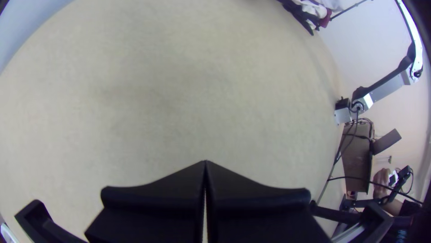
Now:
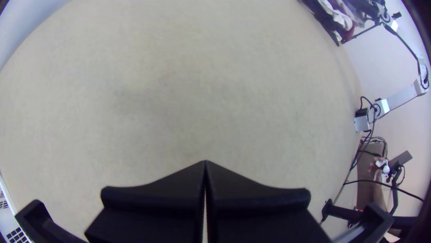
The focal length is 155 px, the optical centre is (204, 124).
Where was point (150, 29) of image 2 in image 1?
[95, 70]
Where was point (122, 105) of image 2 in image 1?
[85, 160]
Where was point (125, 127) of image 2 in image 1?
[93, 180]
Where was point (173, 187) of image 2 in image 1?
on the gripper
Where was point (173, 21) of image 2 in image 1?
[117, 54]
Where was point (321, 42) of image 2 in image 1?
[292, 36]
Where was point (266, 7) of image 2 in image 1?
[225, 9]
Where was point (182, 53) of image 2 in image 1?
[129, 94]
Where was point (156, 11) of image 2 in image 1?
[99, 45]
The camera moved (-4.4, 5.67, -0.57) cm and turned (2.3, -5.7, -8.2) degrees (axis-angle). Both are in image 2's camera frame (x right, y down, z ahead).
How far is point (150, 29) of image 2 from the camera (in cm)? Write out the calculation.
In image 1: (95, 70)
Lens distortion: too large to triangulate
Depth by eye ~ 19.8 cm
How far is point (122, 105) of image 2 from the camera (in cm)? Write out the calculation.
In image 1: (85, 160)
Lens distortion: too large to triangulate
Depth by eye ~ 17.6 cm
